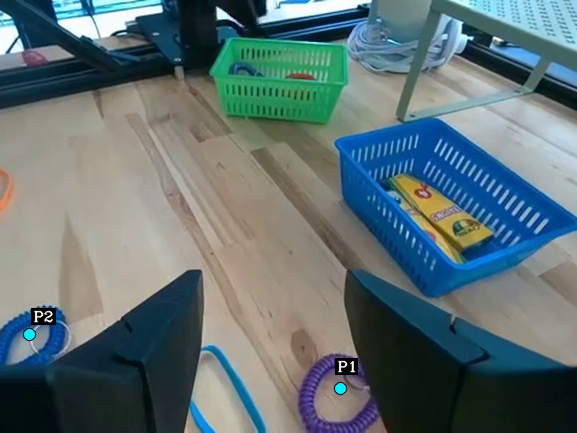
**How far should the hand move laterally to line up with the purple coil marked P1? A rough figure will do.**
Right 2 in.

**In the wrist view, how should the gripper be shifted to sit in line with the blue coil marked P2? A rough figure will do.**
Left 6 in / down 5 in.

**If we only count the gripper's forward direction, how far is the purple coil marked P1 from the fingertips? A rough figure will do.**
4 in.

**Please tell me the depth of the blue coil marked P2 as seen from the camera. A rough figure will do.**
11 in.

